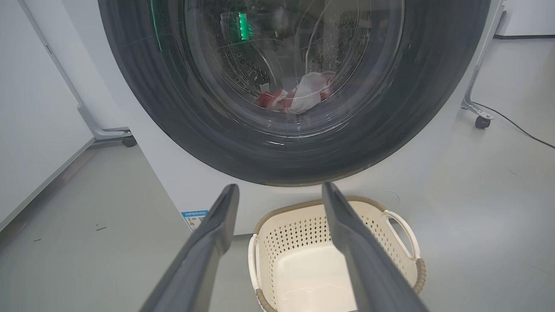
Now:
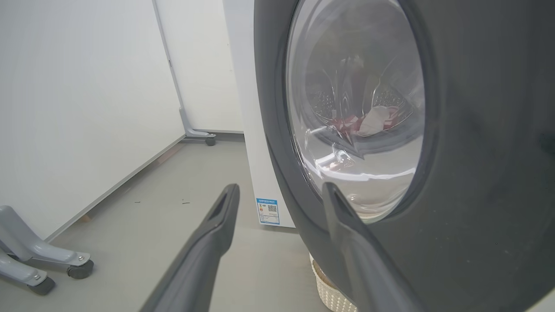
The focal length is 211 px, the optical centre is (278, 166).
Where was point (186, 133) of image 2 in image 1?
[95, 136]
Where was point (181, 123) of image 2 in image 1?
[84, 124]
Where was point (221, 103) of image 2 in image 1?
hidden
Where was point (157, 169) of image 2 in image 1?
[61, 189]
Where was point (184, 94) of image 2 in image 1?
[79, 88]
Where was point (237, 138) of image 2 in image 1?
hidden
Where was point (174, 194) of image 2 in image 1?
[84, 220]
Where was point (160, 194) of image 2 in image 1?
[66, 223]
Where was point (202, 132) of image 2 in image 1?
[116, 132]
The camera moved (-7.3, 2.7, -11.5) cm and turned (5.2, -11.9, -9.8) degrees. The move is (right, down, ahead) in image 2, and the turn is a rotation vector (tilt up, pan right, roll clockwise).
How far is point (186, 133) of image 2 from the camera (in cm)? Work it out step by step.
In image 1: (95, 136)
Lens distortion: too large to triangulate
Estimated depth ≈ 131.6 cm
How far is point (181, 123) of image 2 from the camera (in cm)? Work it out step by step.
In image 1: (84, 124)
Lens distortion: too large to triangulate
Estimated depth ≈ 126.7 cm
